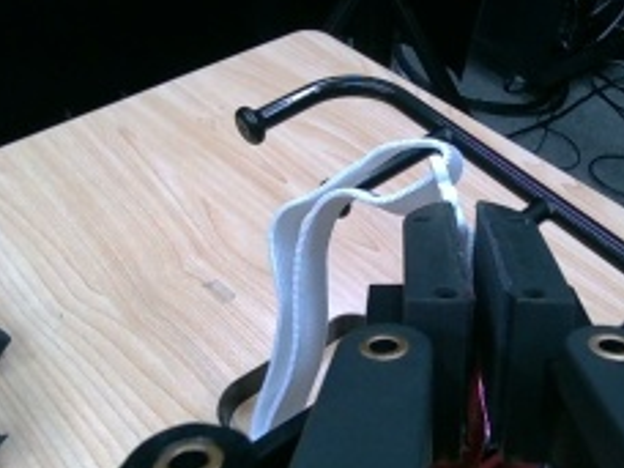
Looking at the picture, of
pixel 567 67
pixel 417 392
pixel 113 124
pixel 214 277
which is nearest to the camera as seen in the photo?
pixel 417 392

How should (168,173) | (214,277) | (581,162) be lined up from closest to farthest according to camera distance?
1. (214,277)
2. (168,173)
3. (581,162)

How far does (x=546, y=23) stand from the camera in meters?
1.486

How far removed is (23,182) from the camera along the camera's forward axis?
1.576ft

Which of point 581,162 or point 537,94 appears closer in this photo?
point 581,162

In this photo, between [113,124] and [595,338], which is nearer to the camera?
[595,338]

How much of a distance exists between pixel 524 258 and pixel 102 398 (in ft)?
1.036

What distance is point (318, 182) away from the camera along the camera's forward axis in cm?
47.0

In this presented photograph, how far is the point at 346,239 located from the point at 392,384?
0.362 m

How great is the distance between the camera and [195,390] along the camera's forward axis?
0.351m

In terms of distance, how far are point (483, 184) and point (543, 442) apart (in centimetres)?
40.3

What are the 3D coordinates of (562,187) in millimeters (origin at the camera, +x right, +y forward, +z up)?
(203, 458, 38)

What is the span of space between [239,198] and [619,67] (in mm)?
1778

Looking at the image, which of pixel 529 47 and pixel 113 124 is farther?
pixel 529 47

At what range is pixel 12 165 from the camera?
1.619 feet

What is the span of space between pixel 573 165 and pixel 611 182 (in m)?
0.108

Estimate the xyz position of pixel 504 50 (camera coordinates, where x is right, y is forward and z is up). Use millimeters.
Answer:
(537, 1593, 513)

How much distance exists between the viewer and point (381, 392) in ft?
0.208

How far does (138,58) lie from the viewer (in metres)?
1.231

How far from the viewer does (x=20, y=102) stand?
43.85 inches

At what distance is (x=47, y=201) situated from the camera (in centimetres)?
46.4

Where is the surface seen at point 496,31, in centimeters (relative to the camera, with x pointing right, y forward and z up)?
(50.6, 156.8, 55.7)
